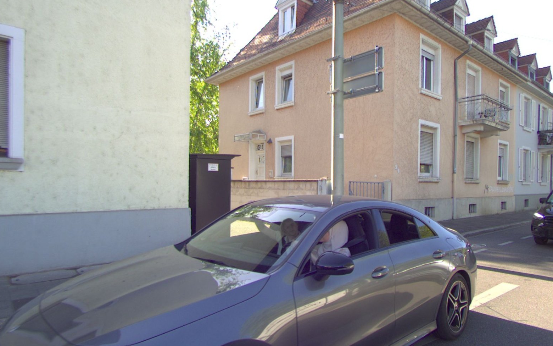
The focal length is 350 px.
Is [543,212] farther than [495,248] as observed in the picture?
Yes

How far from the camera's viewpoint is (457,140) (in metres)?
15.0

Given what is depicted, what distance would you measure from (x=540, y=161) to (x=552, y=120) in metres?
3.95

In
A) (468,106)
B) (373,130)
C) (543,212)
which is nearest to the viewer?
(543,212)

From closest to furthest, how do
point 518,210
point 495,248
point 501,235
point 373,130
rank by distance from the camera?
1. point 495,248
2. point 501,235
3. point 373,130
4. point 518,210

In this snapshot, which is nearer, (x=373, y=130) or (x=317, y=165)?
(x=373, y=130)

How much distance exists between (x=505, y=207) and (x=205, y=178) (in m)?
18.3

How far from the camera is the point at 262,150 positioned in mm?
18360

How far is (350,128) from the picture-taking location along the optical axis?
13608mm

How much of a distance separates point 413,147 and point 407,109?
1344mm

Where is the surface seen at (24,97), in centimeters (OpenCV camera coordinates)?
(-390, -112, 549)

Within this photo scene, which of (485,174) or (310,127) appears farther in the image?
(485,174)

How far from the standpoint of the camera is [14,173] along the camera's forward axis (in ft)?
17.6

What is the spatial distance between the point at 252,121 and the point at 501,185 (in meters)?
13.6

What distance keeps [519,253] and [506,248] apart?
586mm

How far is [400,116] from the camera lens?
12388 millimetres

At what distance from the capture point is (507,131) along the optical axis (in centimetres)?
1928

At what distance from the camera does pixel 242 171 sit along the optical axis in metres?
19.2

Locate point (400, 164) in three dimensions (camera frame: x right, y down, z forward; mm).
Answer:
(4360, -299, 12374)

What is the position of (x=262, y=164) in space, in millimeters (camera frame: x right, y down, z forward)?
(-721, -444, 18401)

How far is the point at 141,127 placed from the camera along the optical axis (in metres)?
6.66

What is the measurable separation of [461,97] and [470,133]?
2060 millimetres

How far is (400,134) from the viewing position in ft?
40.6
